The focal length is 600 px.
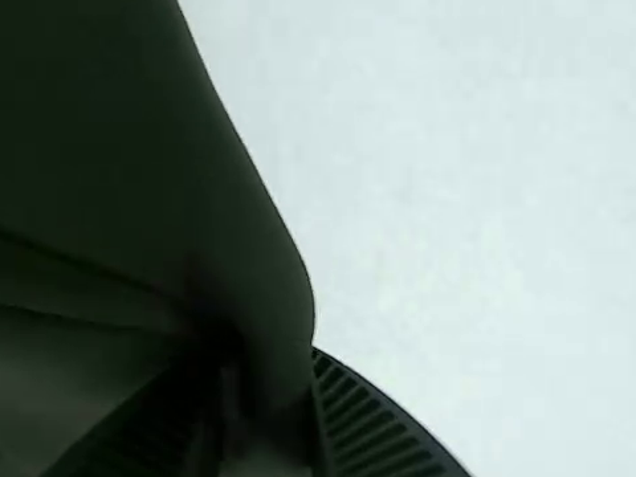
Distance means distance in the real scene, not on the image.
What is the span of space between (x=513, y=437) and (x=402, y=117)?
0.128 metres

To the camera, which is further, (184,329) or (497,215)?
(497,215)

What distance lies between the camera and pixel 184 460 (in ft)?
0.307

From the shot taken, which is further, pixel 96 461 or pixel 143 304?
pixel 143 304

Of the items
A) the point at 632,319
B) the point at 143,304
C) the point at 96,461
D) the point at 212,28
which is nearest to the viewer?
the point at 96,461

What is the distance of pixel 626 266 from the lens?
0.222 metres

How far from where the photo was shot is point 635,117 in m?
0.211

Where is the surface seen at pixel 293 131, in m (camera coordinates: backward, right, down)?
(-0.190, -0.008, -0.034)

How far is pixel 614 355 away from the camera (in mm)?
228

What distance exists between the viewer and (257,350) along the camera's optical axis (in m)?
0.131

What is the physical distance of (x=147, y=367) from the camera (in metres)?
0.147

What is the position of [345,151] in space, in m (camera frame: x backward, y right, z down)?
(-0.194, 0.009, -0.028)

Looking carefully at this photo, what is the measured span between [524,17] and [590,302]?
0.103 meters

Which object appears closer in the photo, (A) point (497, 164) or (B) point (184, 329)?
(B) point (184, 329)

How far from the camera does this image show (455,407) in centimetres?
22.0

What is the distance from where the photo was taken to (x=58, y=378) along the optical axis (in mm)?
148

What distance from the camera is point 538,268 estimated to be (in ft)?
0.707

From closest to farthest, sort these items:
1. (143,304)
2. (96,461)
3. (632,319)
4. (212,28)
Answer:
(96,461) < (143,304) < (212,28) < (632,319)

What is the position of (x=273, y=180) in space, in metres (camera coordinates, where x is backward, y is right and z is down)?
(-0.192, -0.014, -0.018)

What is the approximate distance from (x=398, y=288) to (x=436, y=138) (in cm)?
5.2

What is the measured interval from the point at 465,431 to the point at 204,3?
6.78 inches

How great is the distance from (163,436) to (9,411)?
7.5 centimetres

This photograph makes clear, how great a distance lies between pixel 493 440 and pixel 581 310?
59 millimetres
